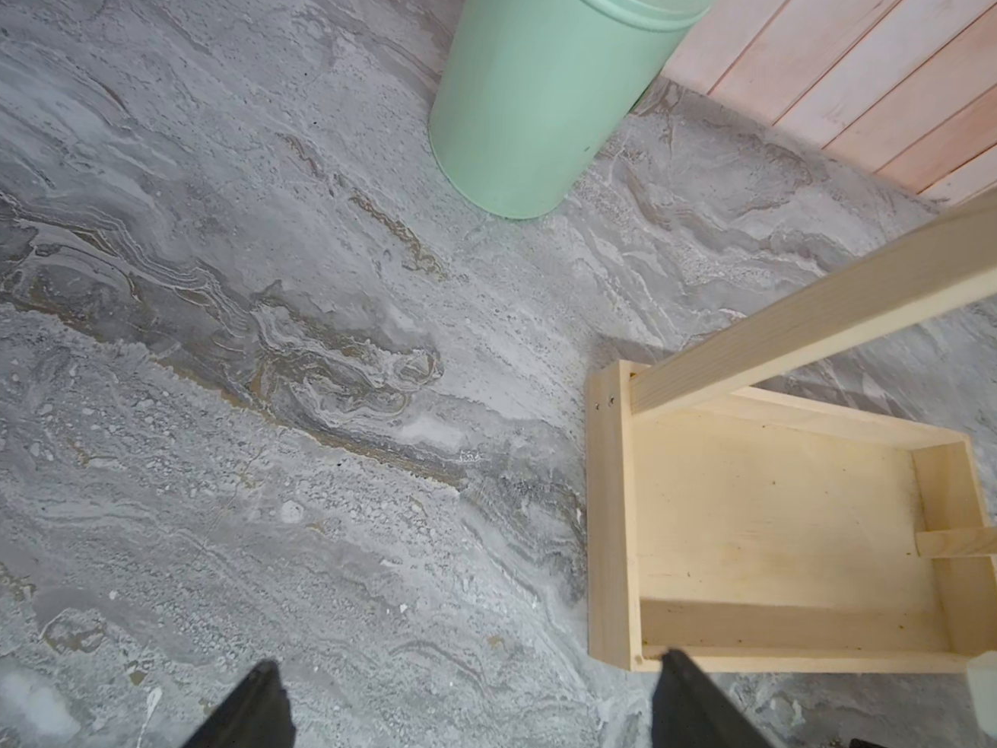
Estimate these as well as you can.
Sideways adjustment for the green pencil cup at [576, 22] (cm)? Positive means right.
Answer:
4.4
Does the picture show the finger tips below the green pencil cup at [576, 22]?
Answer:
yes
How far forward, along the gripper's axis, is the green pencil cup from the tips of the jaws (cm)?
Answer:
18.8
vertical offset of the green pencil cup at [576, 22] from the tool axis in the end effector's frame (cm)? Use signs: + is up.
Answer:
11.8
